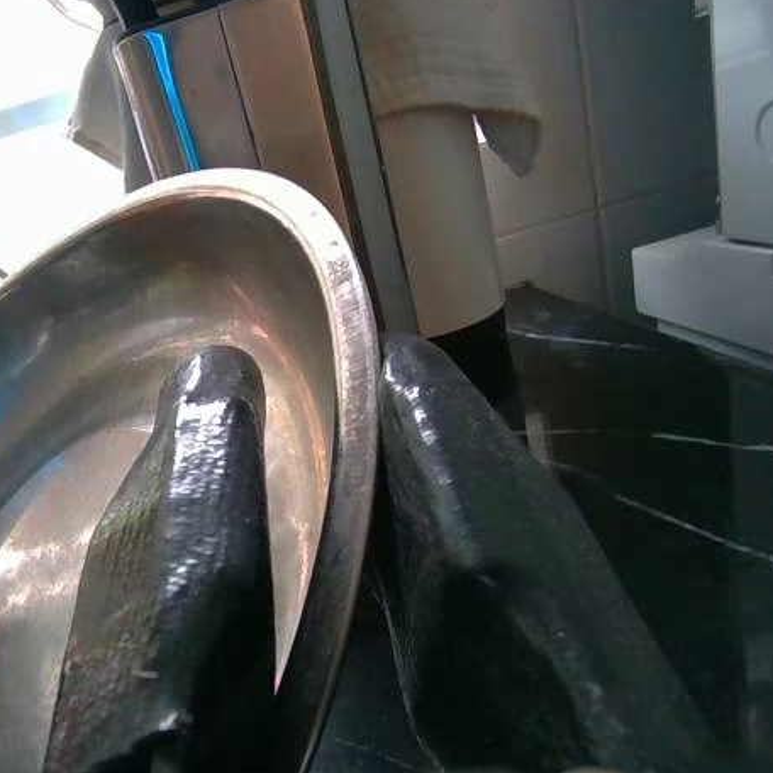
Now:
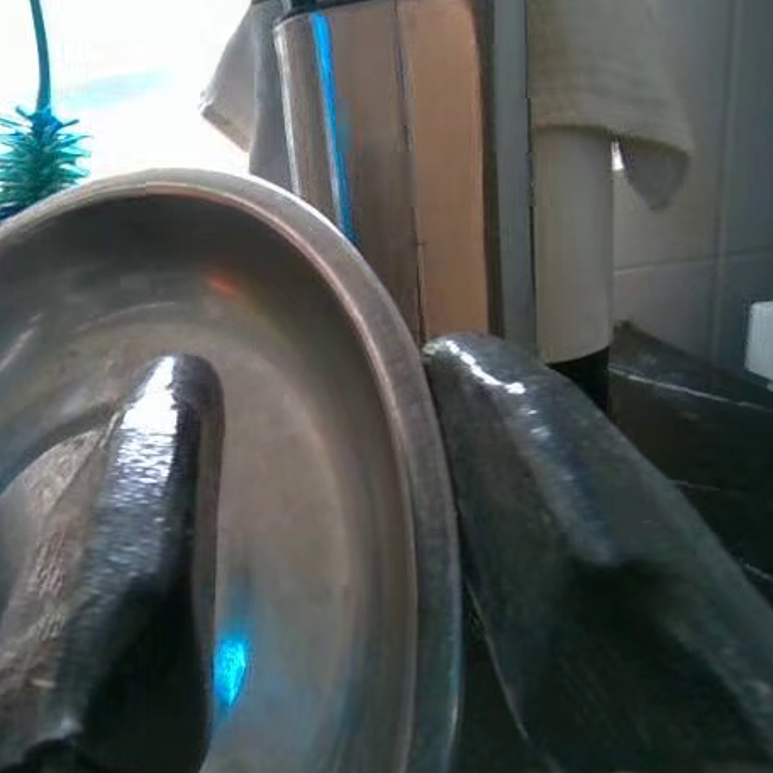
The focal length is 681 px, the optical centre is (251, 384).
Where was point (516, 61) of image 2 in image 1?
[346, 53]
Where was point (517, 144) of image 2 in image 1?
[362, 131]
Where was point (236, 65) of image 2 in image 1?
[97, 90]
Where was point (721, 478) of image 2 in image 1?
[609, 419]
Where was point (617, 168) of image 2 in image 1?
[481, 141]
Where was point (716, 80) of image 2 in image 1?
[566, 45]
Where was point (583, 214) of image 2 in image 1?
[453, 187]
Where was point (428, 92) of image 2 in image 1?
[268, 92]
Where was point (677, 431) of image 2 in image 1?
[570, 380]
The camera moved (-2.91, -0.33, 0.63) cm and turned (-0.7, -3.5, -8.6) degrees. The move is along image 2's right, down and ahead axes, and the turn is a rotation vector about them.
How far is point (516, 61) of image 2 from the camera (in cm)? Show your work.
Match in image 1: (346, 53)
Lens distortion: small
Without the rotation = (346, 53) rotated by (0.7, 3.5, 8.6) degrees = (440, 60)
Disparity in x = 440 - 516 = -76 px
Pixels from centre = 440 - 251 = 189 px
Depth = (focal length × move right - pixels from centre × move ahead) / disparity = (681 × (-2.91) - 189 × 0.63) / (-76) = (-1981.71 - 119.07) / (-76) = -2100.78 / (-76) = 27.6 cm
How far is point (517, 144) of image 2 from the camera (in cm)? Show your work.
Match in image 1: (362, 131)
Lens distortion: small
Without the rotation = (362, 131) rotated by (0.7, 3.5, 8.6) degrees = (444, 141)
Disparity in x = 444 - 517 = -73 px
Pixels from centre = 444 - 251 = 193 px
Depth = (focal length × move right - pixels from centre × move ahead) / disparity = (681 × (-2.91) - 193 × 0.63) / (-73) = (-1981.71 - 121.59) / (-73) = -2103.3 / (-73) = 28.8 cm
